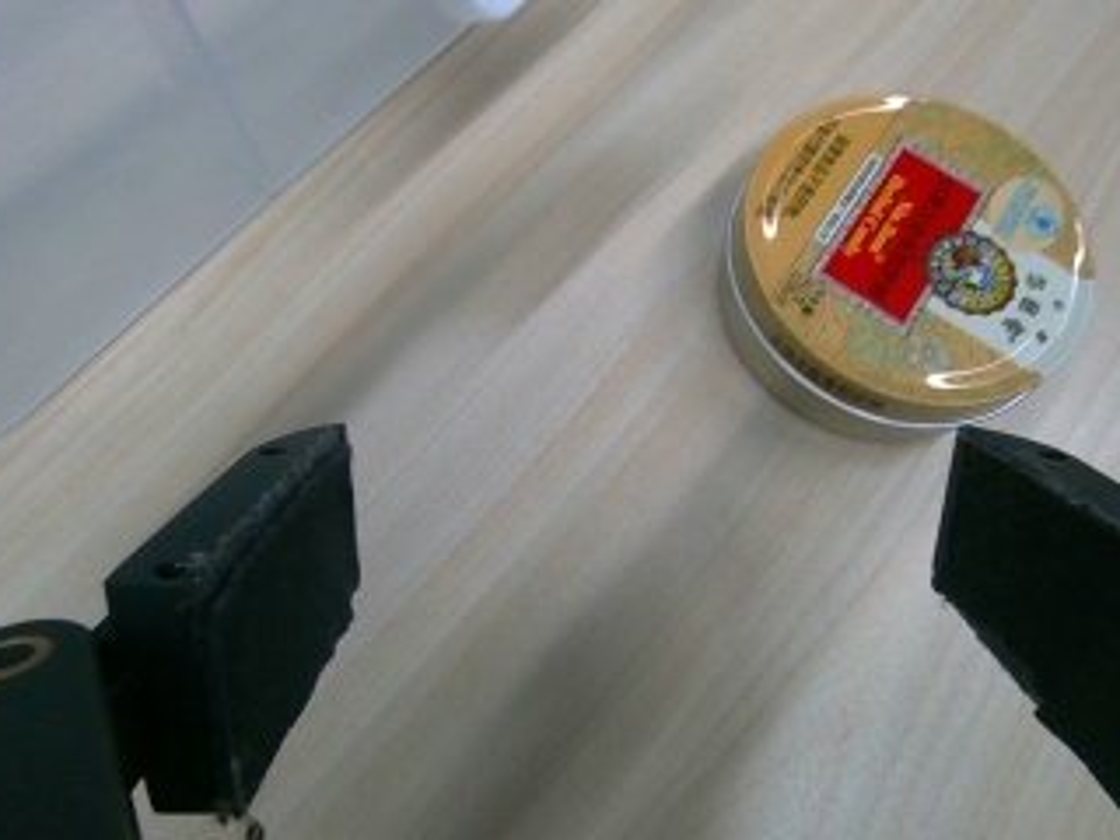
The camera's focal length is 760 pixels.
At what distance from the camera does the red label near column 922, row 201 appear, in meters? It's roughly 0.150 m from the lens.
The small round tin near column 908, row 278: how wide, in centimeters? My estimate is 7.1 cm.
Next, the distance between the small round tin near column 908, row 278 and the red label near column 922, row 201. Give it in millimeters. Close to 18 mm.
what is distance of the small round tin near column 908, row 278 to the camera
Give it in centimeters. Close to 14.4 cm.
